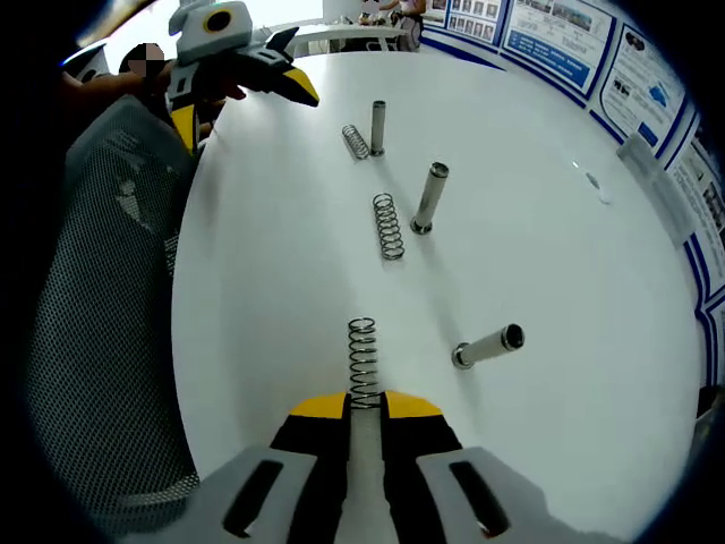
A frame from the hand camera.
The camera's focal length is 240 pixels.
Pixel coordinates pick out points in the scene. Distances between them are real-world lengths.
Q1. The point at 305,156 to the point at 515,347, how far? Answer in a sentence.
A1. Going straight from the point at 305,156 to the point at 515,347 covers 0.236 m.

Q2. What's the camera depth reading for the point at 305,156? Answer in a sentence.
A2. In camera coordinates, the point at 305,156 has a depth of 0.213 m.

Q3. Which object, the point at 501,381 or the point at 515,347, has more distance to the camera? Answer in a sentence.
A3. Between the point at 501,381 and the point at 515,347, the greater distance from the camera belongs to the point at 501,381.

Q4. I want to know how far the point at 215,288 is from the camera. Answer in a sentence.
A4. In camera coordinates, the point at 215,288 has a depth of 0.151 m.

